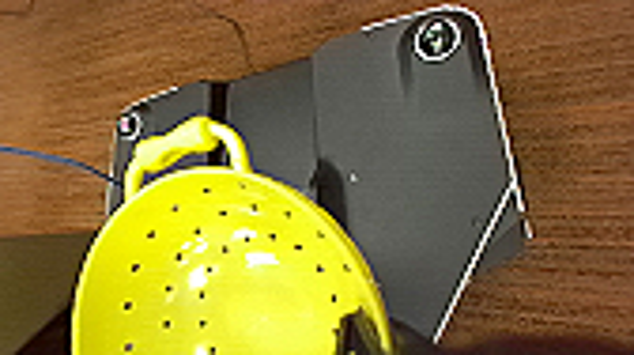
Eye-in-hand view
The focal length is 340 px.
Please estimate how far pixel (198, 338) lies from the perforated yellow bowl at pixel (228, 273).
approx. 2.9 cm
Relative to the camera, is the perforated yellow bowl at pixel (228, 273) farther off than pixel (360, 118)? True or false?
false
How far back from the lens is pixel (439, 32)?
approx. 42.2 cm
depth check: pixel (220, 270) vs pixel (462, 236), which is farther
pixel (462, 236)
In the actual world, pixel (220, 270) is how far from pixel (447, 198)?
approx. 30.9 cm
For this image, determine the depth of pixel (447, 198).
approx. 39.2 cm
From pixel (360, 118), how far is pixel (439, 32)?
approx. 14.3 cm
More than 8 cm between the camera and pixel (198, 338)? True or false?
true
